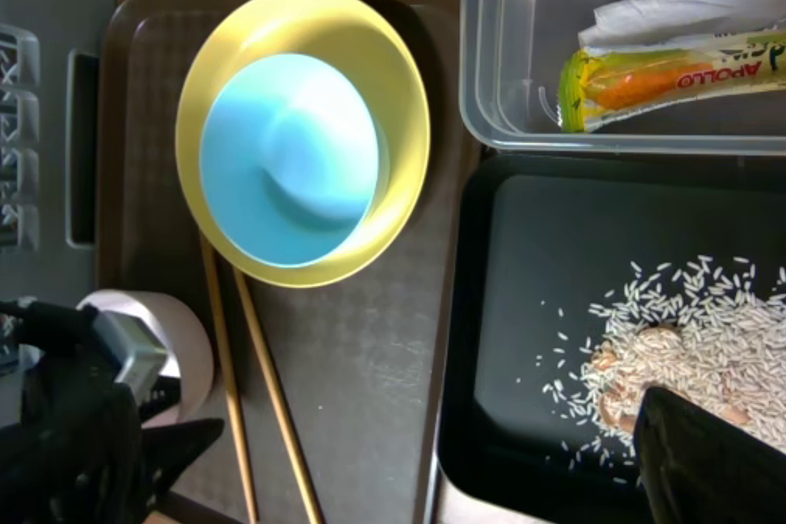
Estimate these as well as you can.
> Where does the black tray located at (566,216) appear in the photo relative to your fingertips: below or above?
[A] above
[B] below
[A] above
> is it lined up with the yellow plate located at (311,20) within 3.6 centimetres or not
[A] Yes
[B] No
[B] No
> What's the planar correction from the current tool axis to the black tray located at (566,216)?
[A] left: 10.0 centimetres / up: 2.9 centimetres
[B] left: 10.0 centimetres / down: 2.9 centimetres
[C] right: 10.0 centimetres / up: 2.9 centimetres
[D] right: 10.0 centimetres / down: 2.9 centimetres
[D] right: 10.0 centimetres / down: 2.9 centimetres
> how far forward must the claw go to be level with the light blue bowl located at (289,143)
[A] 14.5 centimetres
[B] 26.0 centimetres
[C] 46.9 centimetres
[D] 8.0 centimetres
[B] 26.0 centimetres
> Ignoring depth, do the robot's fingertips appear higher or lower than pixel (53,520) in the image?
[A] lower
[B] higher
[B] higher
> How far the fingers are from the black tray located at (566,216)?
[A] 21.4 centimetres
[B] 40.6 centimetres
[A] 21.4 centimetres
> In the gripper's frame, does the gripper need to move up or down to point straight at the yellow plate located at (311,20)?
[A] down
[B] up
[B] up
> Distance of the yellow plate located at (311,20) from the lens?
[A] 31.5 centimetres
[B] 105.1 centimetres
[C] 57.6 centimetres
[A] 31.5 centimetres
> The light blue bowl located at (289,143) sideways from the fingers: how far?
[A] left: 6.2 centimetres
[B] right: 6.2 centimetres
[A] left: 6.2 centimetres
